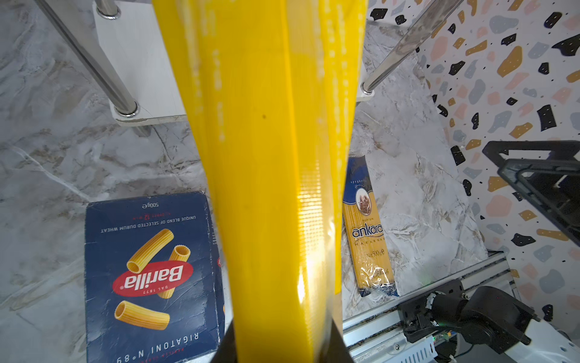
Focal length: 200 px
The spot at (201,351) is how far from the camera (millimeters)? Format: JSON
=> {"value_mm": 255}
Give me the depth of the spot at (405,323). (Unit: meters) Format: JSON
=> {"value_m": 0.422}
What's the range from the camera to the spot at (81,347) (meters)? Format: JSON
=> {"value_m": 0.270}
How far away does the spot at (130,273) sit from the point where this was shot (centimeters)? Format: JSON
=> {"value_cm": 24.9}
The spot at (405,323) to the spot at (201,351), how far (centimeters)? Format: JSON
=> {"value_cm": 39.7}
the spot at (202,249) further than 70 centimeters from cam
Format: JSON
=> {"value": false}
